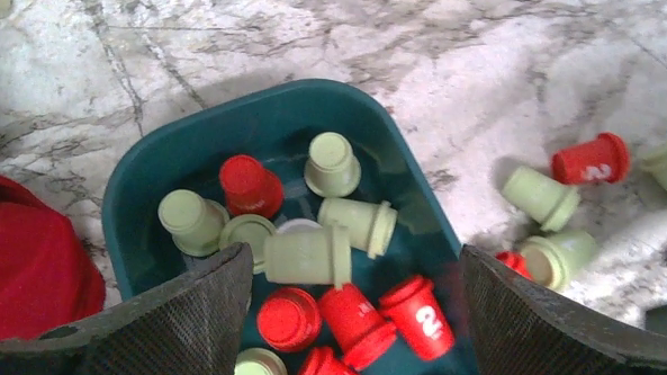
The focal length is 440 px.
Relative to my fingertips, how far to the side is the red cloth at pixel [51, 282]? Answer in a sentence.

Laterally, the red cloth at pixel [51, 282] lies away from the gripper tips by 6.7in to the left.

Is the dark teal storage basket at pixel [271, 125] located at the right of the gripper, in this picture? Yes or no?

No.

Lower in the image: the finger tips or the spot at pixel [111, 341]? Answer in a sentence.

In the image, the spot at pixel [111, 341] appears lower than the finger tips.

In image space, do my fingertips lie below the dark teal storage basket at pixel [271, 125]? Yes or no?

Yes.

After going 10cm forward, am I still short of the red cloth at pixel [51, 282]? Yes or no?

No.

